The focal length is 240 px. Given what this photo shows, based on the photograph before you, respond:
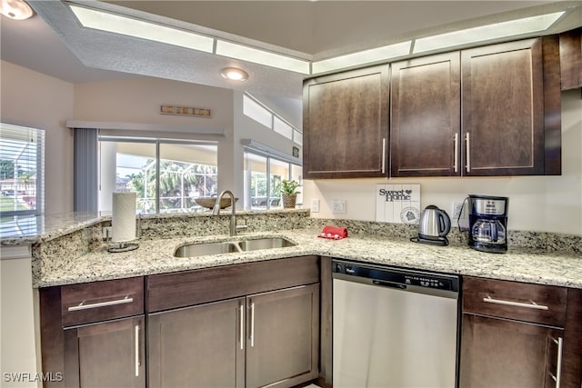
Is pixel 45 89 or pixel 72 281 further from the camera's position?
pixel 45 89

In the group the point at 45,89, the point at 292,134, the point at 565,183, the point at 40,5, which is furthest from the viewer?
the point at 292,134

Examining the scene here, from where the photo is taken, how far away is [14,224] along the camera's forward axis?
1238 mm

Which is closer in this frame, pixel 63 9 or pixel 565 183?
pixel 63 9

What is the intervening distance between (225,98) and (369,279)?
13.5ft

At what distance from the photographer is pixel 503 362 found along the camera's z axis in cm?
112

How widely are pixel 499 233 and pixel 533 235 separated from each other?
29cm

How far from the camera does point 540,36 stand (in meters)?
1.33

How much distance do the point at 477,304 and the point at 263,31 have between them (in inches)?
72.6

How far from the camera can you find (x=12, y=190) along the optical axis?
3.29 m

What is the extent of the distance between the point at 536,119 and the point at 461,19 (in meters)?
0.68

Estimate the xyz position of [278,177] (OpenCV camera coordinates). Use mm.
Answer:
(-339, -451, 6734)

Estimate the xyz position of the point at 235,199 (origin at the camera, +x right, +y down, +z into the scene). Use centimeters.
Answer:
(-42, 4, 185)

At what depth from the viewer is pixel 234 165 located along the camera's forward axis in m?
4.43

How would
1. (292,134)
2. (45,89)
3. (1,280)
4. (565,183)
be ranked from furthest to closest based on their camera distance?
1. (292,134)
2. (45,89)
3. (565,183)
4. (1,280)

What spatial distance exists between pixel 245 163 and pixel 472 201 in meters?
4.04

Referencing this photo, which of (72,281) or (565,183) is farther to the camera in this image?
(565,183)

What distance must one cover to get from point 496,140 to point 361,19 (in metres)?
1.04

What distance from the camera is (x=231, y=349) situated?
1.31 m

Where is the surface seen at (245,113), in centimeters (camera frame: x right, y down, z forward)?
(-91, -160, 483)

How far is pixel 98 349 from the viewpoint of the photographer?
108 cm

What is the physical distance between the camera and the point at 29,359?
99 cm

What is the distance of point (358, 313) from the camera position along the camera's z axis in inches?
54.4
